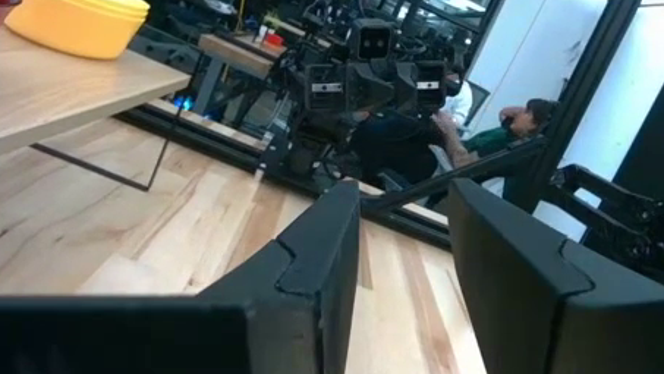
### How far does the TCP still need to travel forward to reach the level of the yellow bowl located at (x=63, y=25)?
300 millimetres

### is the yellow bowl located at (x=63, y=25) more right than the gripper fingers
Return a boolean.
false

